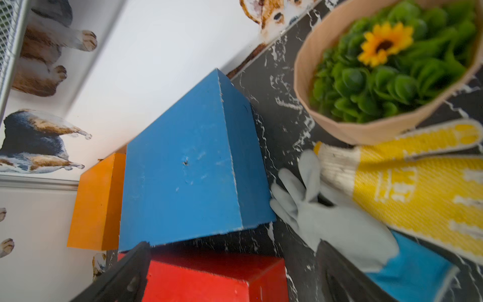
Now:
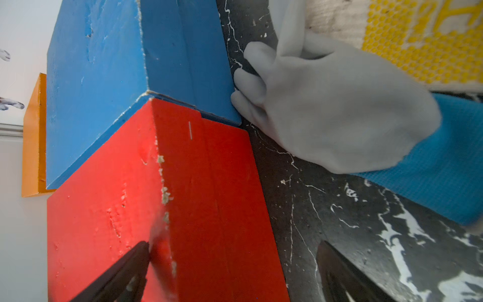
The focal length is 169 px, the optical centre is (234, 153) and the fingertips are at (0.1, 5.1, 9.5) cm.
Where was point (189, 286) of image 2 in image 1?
out of view
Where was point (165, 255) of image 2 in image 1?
out of view
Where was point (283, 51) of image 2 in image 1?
[309, 199]
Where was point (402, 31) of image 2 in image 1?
[373, 192]
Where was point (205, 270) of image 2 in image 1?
out of view
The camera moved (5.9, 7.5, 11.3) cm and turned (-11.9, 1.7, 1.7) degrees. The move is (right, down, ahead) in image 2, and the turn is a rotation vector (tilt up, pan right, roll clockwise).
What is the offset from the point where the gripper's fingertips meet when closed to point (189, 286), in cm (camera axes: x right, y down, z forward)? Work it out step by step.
Same point in image 1: out of view, so can't triangulate
Depth by eye ≈ 8.7 cm
Right of the camera ≈ -2.3 cm
Down from the camera ≈ 6.4 cm
Offset = (right, down, depth) − fingertips = (-2.3, 6.4, 8.7) − (0.1, 5.1, 9.5) = (-2.4, 1.3, -0.8) cm
Between the fingers? maybe
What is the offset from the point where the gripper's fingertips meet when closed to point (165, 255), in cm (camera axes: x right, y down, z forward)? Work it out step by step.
Same point in image 1: out of view, so can't triangulate
Depth by eye ≈ 8.7 cm
Right of the camera ≈ -3.5 cm
Down from the camera ≈ 4.9 cm
Offset = (right, down, depth) − fingertips = (-3.5, 4.9, 8.7) − (0.1, 5.1, 9.5) = (-3.6, -0.2, -0.8) cm
Between the fingers? maybe
